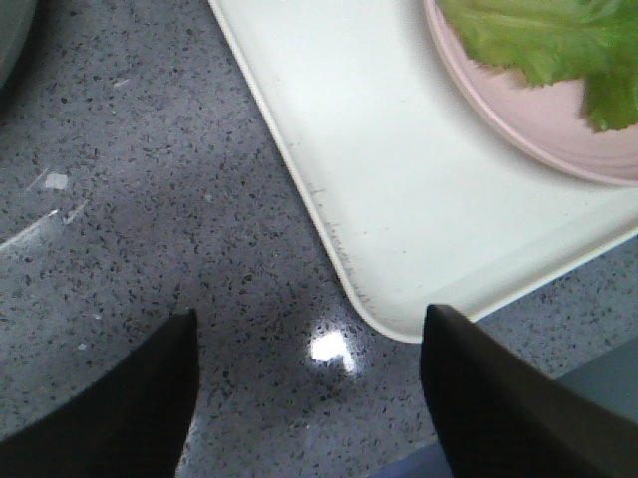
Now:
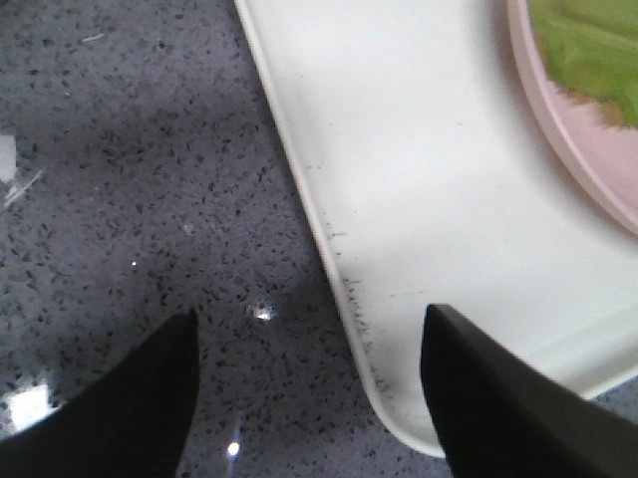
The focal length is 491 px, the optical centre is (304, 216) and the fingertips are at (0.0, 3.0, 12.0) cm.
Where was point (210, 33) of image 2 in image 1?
[210, 58]
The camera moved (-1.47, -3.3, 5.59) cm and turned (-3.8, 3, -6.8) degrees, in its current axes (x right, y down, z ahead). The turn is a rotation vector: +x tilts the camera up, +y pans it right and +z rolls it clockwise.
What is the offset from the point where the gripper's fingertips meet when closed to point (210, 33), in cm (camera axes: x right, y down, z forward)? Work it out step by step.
Match in image 1: (210, 58)
Lens distortion: small
Corrected for the turn = (210, 58) rotated by (3.8, -3, 6.8) degrees = (203, 7)
Shift in y = 7 − 33 = -26 px
Pixels from centre = 7 − 216 = -209 px
Depth = (focal length × move down − pixels from centre × move ahead) ÷ shift = (491 × (-3.3) − (-209) × 5.59) ÷ (-26) = (-1620.3 − (-1168.31)) ÷ (-26) = -451.99 ÷ (-26) = 17.4 cm
Right of the camera = (x − centre x) × depth ÷ focal length = (210 − 304) × 17.4 ÷ 491 = -3.3 cm
Down from the camera = (y − centre y) × depth ÷ focal length = (33 − 216) × 17.4 ÷ 491 = -6.5 cm
Offset = (right, down, depth) − fingertips = (-3.3, -6.5, 17.4) − (0.0, 3.0, 12.0) = (-3.3, -9.5, 5.4) cm
Would closing now pinch that exact spot? no
